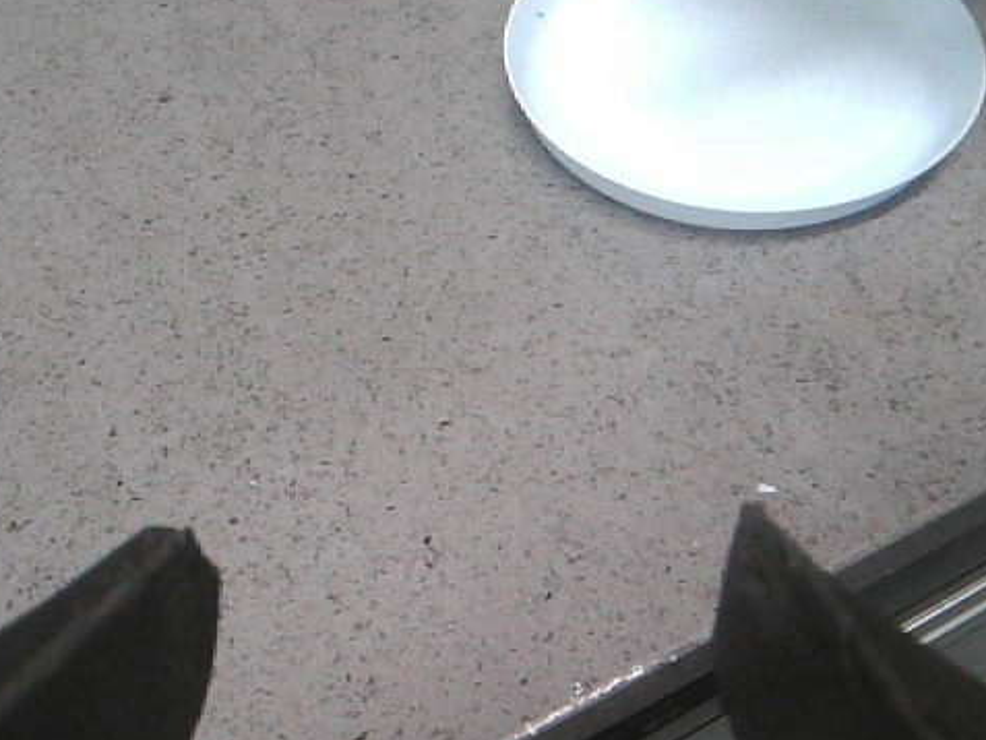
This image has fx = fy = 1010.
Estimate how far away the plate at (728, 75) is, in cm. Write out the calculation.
Physical size ≈ 17.9 cm
Edge pixels: (509, 75), (984, 75)
Size in the image = 984 − 509 = 475 px
Depth = focal length × physical size ÷ size in the image = 1010 × 17.9 ÷ 475 = 38.1 cm
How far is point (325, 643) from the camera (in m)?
0.288
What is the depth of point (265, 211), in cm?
38.6
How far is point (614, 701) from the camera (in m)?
0.280
